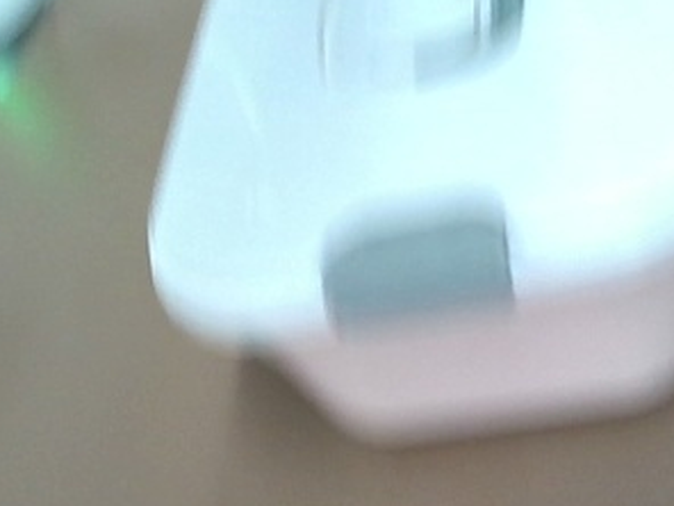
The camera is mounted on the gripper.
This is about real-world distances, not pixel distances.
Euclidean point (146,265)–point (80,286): 5.2cm.
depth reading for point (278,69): 39.5cm.
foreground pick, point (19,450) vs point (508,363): Point (508,363).
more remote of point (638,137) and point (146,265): Point (146,265).
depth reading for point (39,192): 70.9cm.
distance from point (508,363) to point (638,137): 11.4cm.
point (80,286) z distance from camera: 61.3cm.
